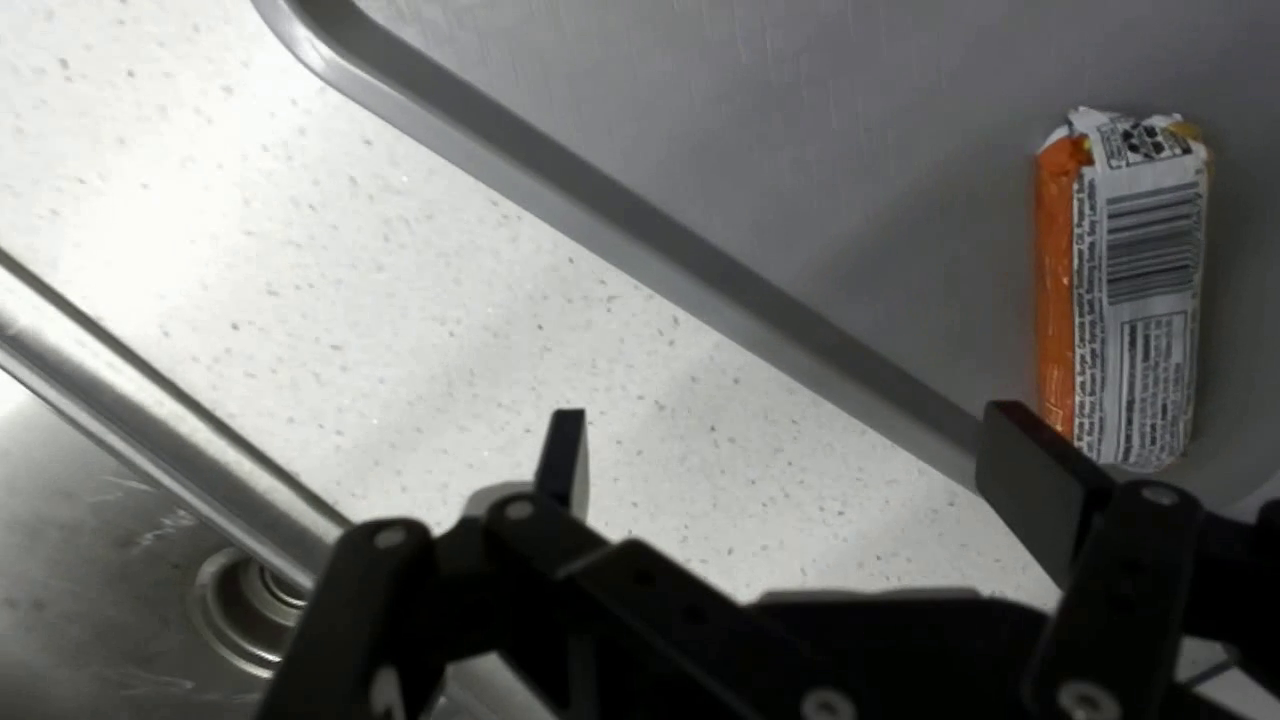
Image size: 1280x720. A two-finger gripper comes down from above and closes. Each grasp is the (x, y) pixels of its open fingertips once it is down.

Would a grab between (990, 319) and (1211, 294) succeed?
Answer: Yes

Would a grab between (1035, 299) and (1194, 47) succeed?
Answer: No

